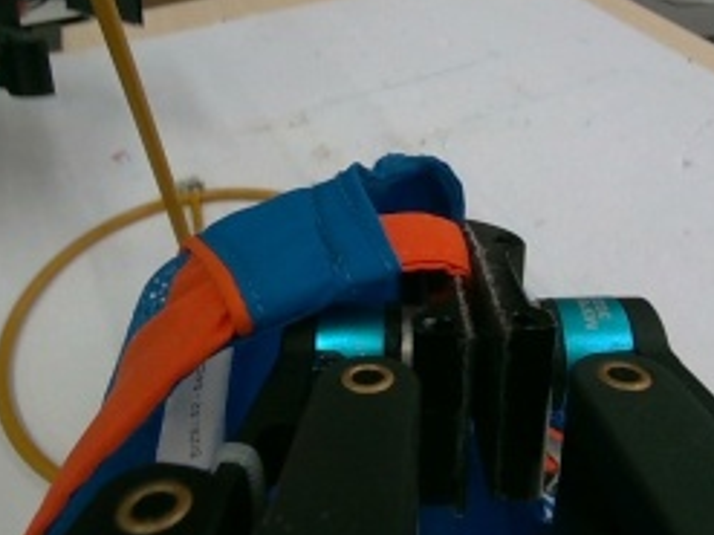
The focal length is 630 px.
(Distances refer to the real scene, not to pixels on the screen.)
straight-line distance the point at (169, 371) to the point at (695, 24): 225 cm.
d(the point at (41, 380), the point at (472, 264)): 20 cm.
farther of the point at (316, 96) and the point at (169, 371): The point at (316, 96).
camera depth of the point at (41, 380): 25 cm.
